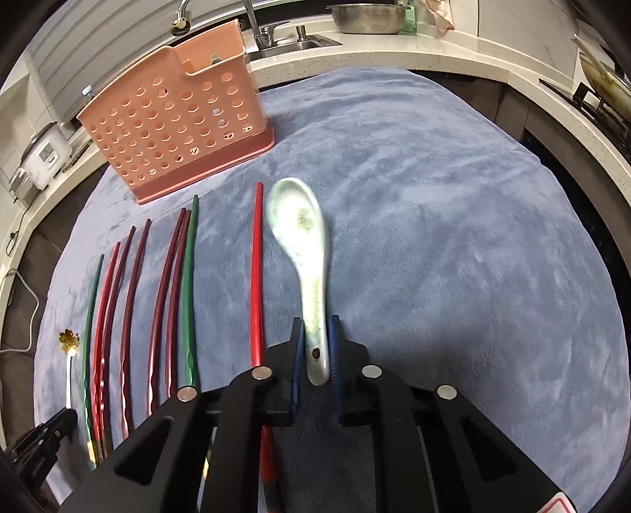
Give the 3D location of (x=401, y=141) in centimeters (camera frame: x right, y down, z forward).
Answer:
(7.5, -11.1, 19.0)

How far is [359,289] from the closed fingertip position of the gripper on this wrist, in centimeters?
3.2

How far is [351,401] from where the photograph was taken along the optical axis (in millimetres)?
67

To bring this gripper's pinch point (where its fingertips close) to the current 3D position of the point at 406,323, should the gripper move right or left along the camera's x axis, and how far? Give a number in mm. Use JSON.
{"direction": "right", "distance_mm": 44}

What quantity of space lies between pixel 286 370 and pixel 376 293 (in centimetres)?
6.7

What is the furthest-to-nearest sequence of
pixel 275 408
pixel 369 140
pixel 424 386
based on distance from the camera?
pixel 369 140 > pixel 424 386 > pixel 275 408

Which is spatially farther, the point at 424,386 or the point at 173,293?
the point at 173,293

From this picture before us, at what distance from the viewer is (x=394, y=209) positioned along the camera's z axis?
0.15 meters

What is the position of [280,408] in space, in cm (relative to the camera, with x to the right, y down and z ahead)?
(-1.1, 4.2, 6.3)

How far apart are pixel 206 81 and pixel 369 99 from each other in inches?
7.73

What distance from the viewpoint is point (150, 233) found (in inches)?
7.64

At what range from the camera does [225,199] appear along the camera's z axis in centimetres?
18.9

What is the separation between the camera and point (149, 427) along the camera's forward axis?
4.4 centimetres

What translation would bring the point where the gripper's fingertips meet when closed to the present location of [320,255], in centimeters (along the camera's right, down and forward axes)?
(0.1, -4.2, 0.7)

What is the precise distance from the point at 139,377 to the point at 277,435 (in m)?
0.11

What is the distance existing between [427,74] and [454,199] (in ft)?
1.32

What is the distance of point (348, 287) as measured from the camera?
0.13 meters

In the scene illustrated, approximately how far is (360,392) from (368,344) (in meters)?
0.05

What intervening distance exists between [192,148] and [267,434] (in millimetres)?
240

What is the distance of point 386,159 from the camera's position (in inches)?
7.02

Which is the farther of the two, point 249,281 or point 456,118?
point 456,118

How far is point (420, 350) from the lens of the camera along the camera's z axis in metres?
0.11

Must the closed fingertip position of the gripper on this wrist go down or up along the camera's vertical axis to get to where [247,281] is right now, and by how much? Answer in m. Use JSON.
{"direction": "up", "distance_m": 0.027}

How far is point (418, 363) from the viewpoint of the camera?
0.345ft

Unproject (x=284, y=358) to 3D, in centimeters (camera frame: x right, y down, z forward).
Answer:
(-1.2, 3.5, 8.7)

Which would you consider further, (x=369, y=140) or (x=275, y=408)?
(x=369, y=140)

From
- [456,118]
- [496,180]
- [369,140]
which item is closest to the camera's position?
[496,180]
